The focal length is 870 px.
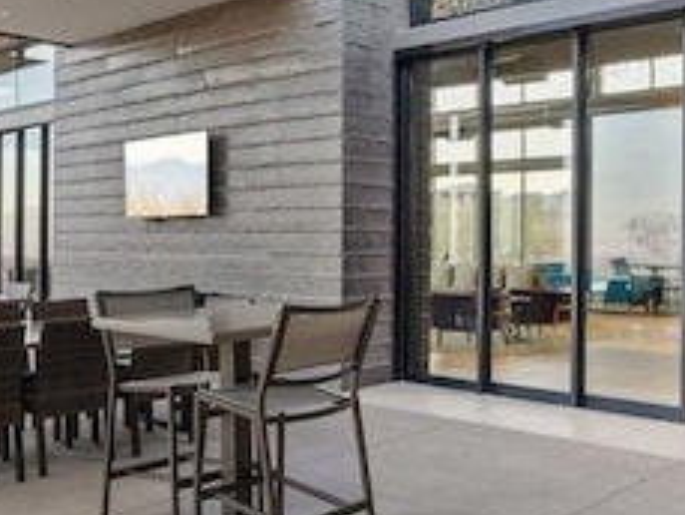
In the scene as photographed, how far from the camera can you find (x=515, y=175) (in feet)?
21.7

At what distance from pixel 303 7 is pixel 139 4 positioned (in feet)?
5.55

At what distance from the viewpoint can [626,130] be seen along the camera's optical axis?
5988mm

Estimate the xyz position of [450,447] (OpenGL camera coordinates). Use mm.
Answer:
(631, -1103, -5012)

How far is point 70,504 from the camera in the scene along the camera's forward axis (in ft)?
13.3

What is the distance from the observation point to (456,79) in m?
6.90

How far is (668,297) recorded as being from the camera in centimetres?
573

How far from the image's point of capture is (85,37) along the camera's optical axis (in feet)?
29.4

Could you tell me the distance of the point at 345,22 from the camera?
6652 millimetres

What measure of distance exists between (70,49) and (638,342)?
21.8ft

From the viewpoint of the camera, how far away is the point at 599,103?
6.11 meters

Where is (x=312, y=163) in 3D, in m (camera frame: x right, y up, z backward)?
(-0.23, 0.74, -6.83)

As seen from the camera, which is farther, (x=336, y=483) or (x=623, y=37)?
(x=623, y=37)

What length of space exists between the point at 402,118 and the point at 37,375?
368 cm

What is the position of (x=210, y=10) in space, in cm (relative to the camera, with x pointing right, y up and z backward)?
(-116, 220, -774)

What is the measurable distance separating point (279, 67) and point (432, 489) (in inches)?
161

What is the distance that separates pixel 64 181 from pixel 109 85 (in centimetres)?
128

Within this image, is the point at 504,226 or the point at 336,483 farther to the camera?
the point at 504,226

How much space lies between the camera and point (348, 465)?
15.2 ft

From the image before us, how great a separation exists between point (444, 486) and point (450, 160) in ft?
10.9
